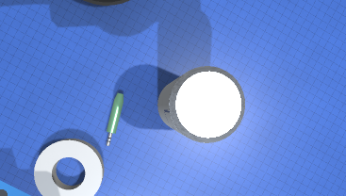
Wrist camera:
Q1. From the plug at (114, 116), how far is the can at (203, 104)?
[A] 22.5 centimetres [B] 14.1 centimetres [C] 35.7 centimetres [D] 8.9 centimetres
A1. B

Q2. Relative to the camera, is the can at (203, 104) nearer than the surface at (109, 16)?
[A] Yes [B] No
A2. A

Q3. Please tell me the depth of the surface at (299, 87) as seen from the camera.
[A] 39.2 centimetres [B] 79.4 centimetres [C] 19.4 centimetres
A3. A

